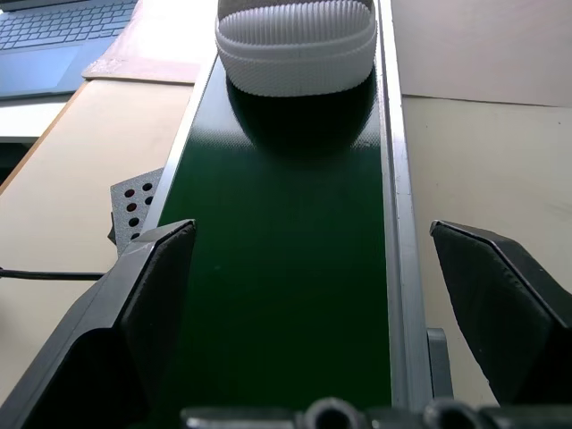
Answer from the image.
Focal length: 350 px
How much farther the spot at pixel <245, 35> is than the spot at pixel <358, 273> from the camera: 0.028m.
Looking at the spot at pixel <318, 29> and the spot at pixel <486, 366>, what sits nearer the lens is the spot at pixel <486, 366>.
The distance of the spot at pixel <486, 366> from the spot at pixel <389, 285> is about 0.040m.
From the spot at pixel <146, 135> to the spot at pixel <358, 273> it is 0.194m.
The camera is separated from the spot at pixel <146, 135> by 0.247m.
